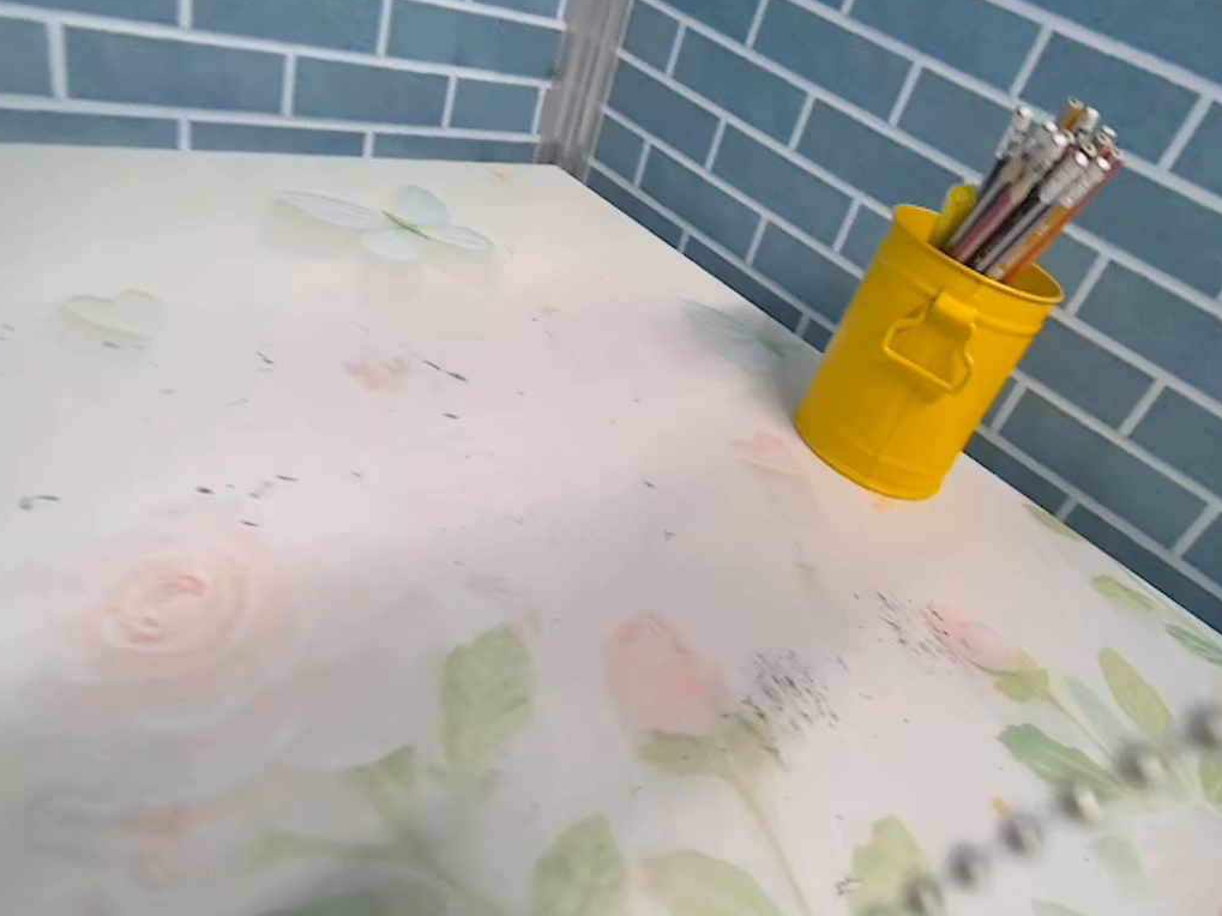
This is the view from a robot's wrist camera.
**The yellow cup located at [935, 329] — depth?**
Approximately 37.4 centimetres.

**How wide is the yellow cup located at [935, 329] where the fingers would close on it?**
Approximately 8.2 centimetres.

